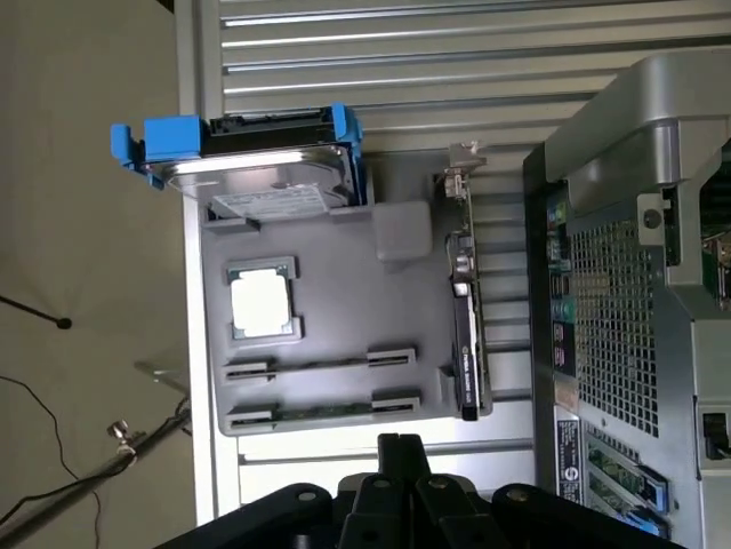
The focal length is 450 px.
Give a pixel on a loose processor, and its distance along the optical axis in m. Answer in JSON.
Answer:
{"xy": [264, 307], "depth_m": 0.344}

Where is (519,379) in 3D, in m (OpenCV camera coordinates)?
(0.124, 0.080, 0.360)

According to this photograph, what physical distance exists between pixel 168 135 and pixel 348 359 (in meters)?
0.211

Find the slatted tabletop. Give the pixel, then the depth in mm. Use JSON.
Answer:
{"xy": [457, 46], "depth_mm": 371}

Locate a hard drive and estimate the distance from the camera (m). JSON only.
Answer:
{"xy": [257, 173], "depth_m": 0.229}

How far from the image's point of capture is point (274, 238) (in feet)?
1.180

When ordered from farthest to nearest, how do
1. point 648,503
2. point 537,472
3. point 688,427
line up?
point 537,472 → point 648,503 → point 688,427

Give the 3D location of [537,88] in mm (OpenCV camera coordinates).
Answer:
(143, -158, 368)

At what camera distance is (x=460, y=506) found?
96 mm

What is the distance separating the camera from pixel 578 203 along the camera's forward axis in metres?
0.294

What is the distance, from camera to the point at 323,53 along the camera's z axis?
0.375 meters

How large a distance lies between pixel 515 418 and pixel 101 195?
1.287m

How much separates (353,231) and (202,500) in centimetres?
24.9

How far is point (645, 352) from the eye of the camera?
0.227 meters

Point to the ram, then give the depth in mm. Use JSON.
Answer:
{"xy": [322, 408], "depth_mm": 352}

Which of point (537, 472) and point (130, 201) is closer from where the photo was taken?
point (537, 472)

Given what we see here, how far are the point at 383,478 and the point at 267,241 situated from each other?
273mm

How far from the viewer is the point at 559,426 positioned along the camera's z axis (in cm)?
34.2

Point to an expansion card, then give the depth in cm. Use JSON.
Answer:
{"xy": [464, 333], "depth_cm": 28.0}

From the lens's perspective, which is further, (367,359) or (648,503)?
(367,359)

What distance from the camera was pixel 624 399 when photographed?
9.60 inches

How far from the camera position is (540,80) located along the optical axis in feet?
1.207

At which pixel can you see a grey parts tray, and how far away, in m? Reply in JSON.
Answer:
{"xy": [388, 233], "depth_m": 0.220}
